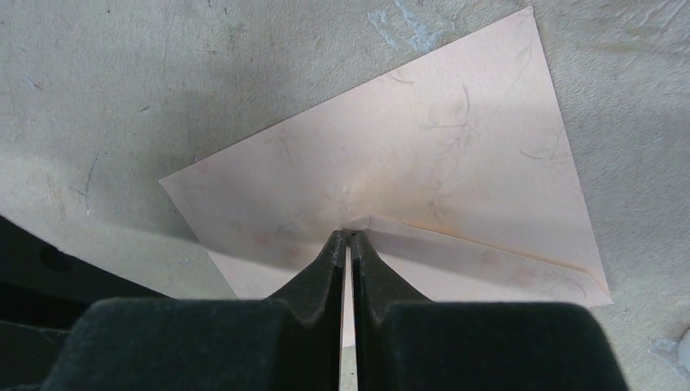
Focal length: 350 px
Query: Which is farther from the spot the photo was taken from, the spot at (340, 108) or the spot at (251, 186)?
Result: spot at (251, 186)
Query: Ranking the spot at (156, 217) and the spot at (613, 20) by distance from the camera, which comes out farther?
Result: spot at (156, 217)
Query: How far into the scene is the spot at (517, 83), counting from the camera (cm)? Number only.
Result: 11.5
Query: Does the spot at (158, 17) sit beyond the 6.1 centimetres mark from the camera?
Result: Yep
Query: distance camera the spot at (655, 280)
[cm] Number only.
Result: 13.4
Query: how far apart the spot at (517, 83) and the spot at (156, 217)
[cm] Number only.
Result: 16.7
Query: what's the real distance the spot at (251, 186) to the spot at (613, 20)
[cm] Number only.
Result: 13.9
